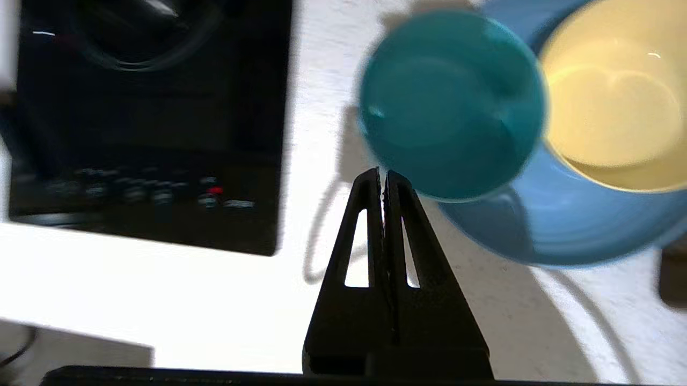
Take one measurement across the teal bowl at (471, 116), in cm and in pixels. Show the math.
Actual size ~ 11.4 cm
Edges: (377, 48), (528, 157)
Apparent size = sqrt((528 - 377)**2 + (157 - 48)**2) = 186 px
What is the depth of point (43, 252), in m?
0.350
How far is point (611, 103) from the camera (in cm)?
25.3
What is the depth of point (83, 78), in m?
0.336
